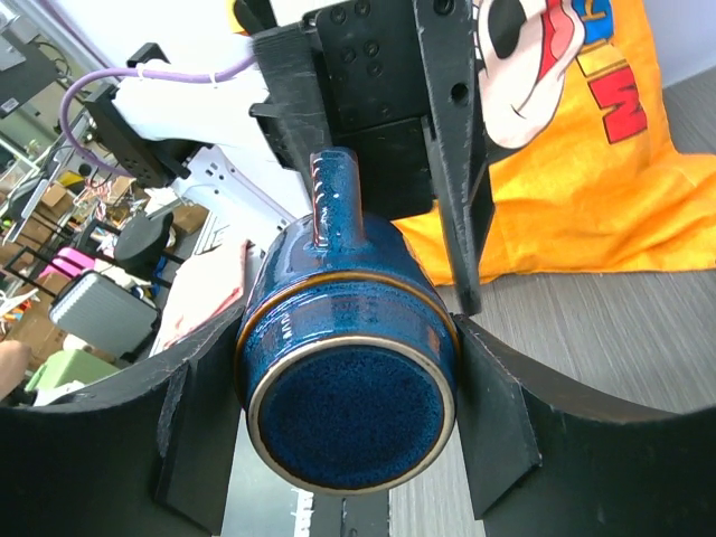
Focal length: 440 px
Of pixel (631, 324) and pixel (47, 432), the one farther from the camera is pixel (631, 324).
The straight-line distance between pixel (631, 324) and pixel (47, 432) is 52.5 centimeters.
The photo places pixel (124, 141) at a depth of 42.5 centimeters.
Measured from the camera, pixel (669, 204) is 48.9 centimeters away.
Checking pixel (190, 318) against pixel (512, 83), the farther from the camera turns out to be pixel (190, 318).
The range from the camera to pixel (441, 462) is 48.1 centimeters.
